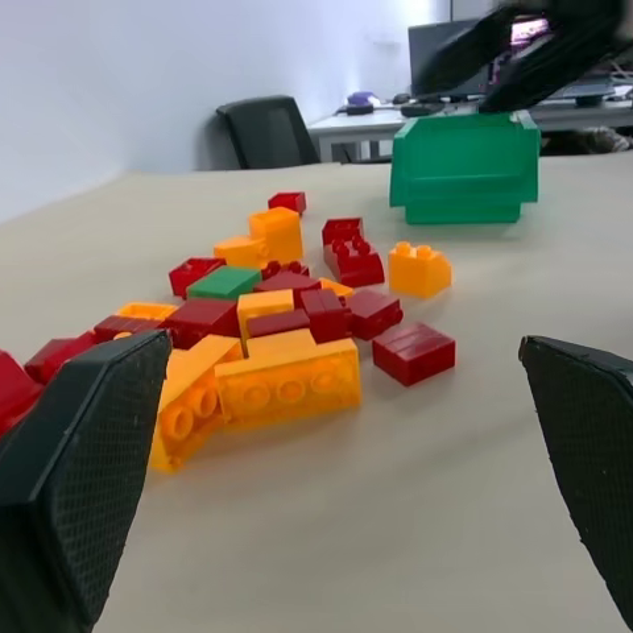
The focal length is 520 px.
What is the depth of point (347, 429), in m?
0.23
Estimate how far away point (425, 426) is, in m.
0.22
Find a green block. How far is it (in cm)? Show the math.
Pixel: (228, 282)
Edges: (195, 282), (257, 282)
Size in the image = 257 - 195 = 62 px
Physical size ≈ 3.9 cm
Depth = focal length * physical size / size in the image = 520 * 3.9 / 62 = 32.7 cm
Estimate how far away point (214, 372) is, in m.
0.22
